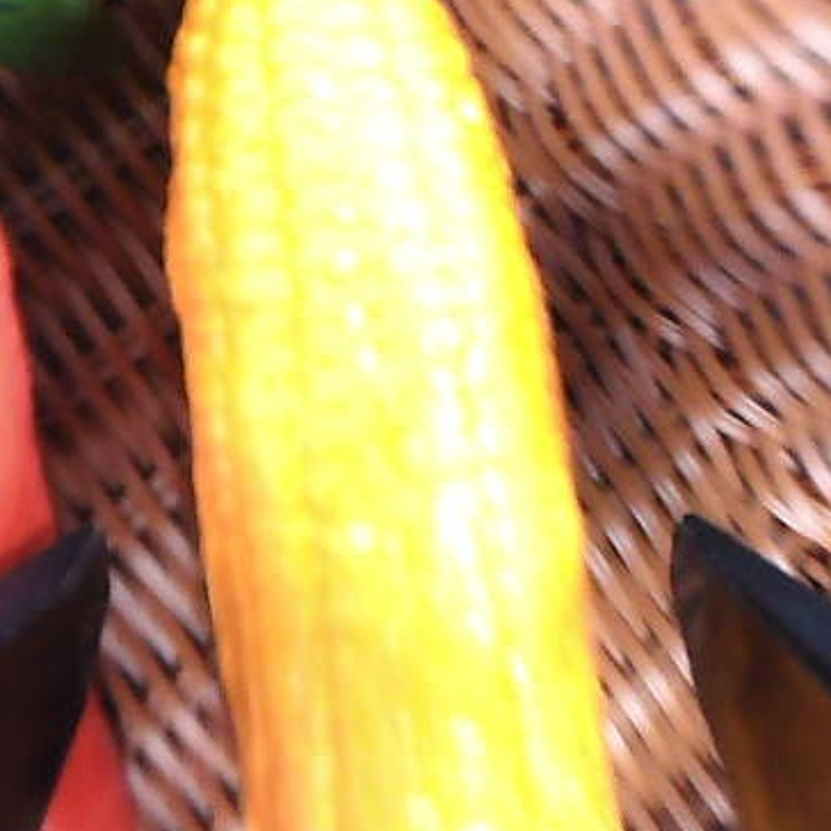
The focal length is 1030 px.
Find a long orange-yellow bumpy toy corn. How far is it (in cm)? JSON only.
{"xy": [389, 514], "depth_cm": 11.3}
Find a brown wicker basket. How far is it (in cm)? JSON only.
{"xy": [811, 172], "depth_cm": 13.2}
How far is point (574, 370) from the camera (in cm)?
16.5
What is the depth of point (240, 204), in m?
0.122
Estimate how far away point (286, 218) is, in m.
0.119
